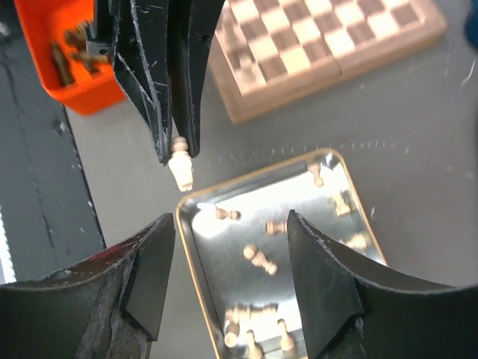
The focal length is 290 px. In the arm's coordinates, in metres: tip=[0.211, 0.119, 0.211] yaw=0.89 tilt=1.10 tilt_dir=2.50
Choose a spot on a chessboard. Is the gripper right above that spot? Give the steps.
Chessboard: pixel (279, 51)
Going straight down, the gripper lands at: (246, 237)
Offset right in the picture ~ 0.041 m
Offset up in the picture ~ 0.225 m
Picture right, in the arm's axes = (cos(yaw), sin(yaw)) = (cos(0.89), sin(0.89)) = (0.629, 0.777)
Picture up, in the arm's axes = (-sin(yaw), cos(yaw)) = (-0.777, 0.629)
Move = offset right * picture right + offset up * picture up = 0.041 * (0.629, 0.777) + 0.225 * (-0.777, 0.629) = (-0.149, 0.173) m
Goal = tip + move = (0.211, 0.119) + (-0.149, 0.173) = (0.062, 0.292) m
Length of the move = sqrt((-0.149)**2 + 0.173**2) = 0.228 m
Lined up (within 0.02 m)? 0.228 >= 0.02, so no
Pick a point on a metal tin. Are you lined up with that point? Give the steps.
Metal tin: pixel (263, 194)
Going straight down, the gripper lands at: (246, 237)
Offset right in the picture ~ 0.020 m
Offset up in the picture ~ 0.050 m
Picture right, in the arm's axes = (cos(yaw), sin(yaw)) = (cos(0.89), sin(0.89)) = (0.629, 0.777)
Picture up, in the arm's axes = (-sin(yaw), cos(yaw)) = (-0.777, 0.629)
Move = offset right * picture right + offset up * picture up = 0.020 * (0.629, 0.777) + 0.050 * (-0.777, 0.629) = (-0.026, 0.047) m
Goal = tip + move = (0.211, 0.119) + (-0.026, 0.047) = (0.185, 0.166) m
Length of the move = sqrt((-0.026)**2 + 0.047**2) = 0.054 m
Lined up (within 0.02 m)? 0.054 >= 0.02, so no
